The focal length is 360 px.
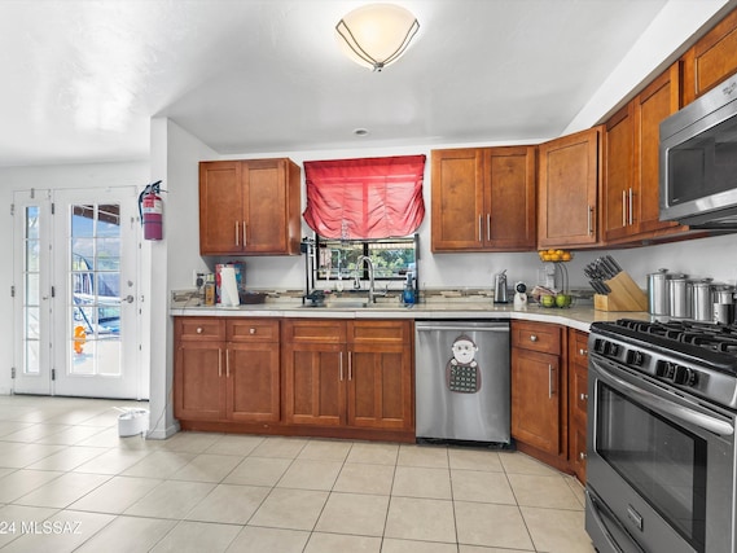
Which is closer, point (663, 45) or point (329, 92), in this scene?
point (663, 45)

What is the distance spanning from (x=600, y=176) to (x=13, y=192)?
574cm

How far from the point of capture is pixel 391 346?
2.65m

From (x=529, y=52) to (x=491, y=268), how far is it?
175cm

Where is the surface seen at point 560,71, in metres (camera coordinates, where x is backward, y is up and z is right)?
(-2.20, 1.26, 1.19)

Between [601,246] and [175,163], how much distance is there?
10.8 ft

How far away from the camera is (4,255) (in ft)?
13.7

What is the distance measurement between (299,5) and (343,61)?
0.48 m

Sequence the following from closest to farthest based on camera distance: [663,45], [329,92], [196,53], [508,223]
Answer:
[663,45]
[196,53]
[329,92]
[508,223]

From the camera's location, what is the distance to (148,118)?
9.65 feet

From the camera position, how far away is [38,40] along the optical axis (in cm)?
200

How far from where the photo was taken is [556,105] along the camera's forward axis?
2.63 meters

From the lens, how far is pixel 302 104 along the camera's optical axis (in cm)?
266

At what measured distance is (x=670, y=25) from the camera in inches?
63.0

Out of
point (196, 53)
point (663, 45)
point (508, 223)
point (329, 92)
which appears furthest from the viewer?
point (508, 223)

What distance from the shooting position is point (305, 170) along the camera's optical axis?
11.6ft

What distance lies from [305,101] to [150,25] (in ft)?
3.30

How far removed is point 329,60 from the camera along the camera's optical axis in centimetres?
211

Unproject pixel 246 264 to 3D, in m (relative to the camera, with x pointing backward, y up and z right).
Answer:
(-3.66, 0.12, -1.20)

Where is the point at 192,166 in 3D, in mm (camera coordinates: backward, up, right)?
(-3243, 960, -1528)

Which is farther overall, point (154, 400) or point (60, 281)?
point (60, 281)

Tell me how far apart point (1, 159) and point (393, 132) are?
413cm

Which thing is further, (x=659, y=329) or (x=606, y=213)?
(x=606, y=213)
